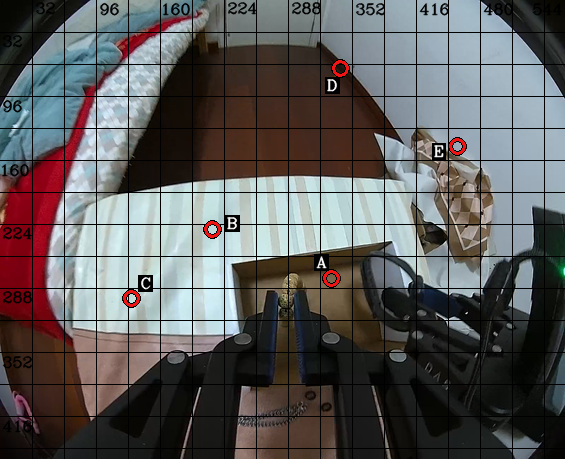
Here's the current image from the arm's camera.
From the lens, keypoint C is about 22.9 centimetres away.
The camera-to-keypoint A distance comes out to 27.1 centimetres.
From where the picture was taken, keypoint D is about 128.5 centimetres away.
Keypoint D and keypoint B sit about 176.8 centimetres from each other.
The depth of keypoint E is 60.5 centimetres.
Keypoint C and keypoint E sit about 107.5 centimetres from each other.
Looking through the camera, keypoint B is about 27.6 centimetres away.
